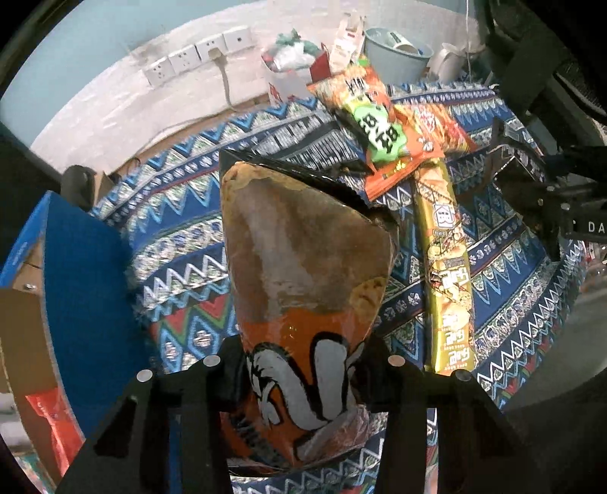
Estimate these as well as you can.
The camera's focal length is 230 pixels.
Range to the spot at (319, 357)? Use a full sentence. In camera coordinates, the spot at (319, 357) has a depth of 6.8 cm.
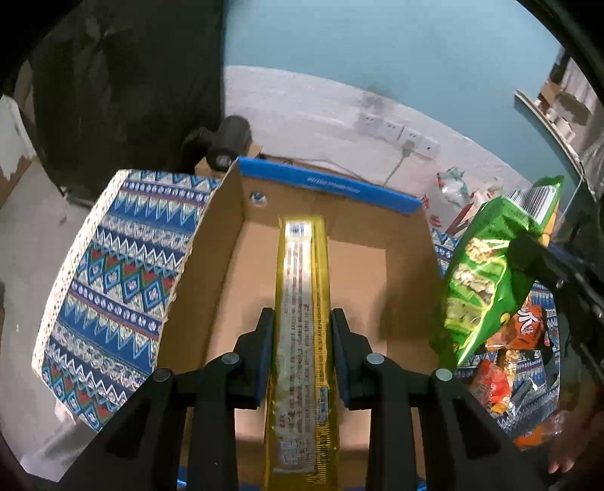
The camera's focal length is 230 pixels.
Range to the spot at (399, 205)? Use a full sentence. In camera coordinates, the spot at (399, 205) has a depth of 25.5 cm.
